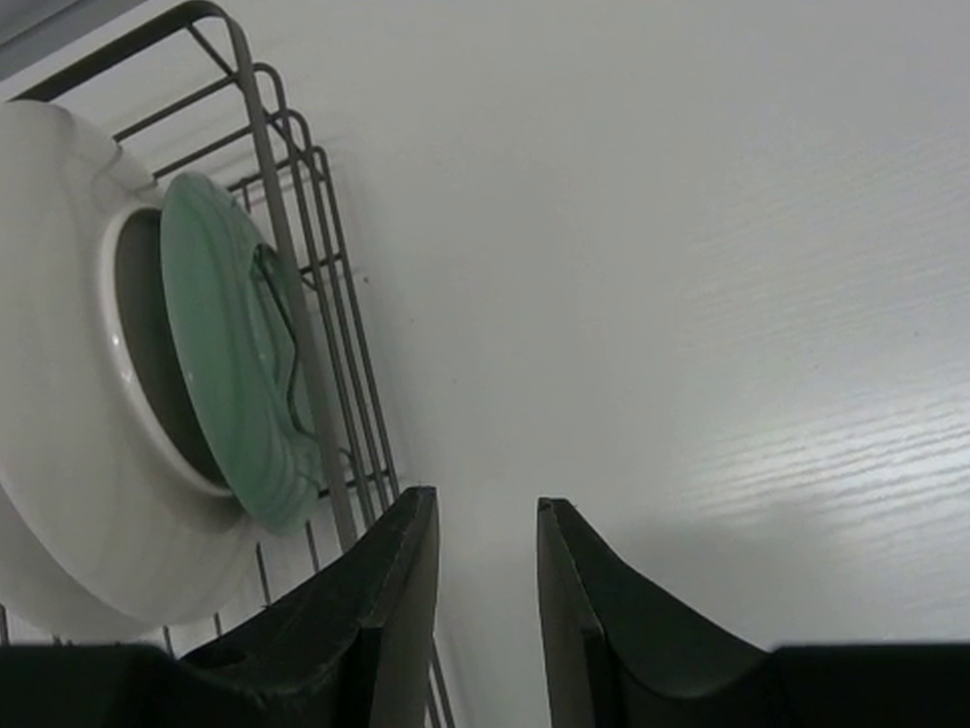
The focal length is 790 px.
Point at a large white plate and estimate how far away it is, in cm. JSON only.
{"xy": [37, 191], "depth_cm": 25.4}
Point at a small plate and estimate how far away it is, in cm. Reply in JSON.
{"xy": [225, 291], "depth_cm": 28.4}
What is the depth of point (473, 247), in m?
0.38
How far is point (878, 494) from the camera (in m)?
0.30
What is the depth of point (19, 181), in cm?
24.9
